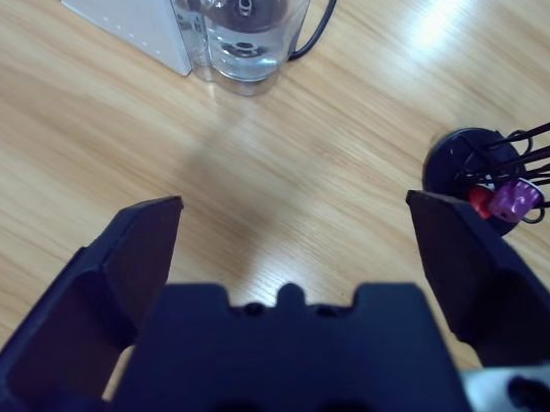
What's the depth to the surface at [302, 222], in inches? 10.7
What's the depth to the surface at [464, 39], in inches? 12.2
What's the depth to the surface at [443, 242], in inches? 3.6
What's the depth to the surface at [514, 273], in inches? 2.6
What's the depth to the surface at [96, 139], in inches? 10.3
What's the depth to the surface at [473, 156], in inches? 11.1
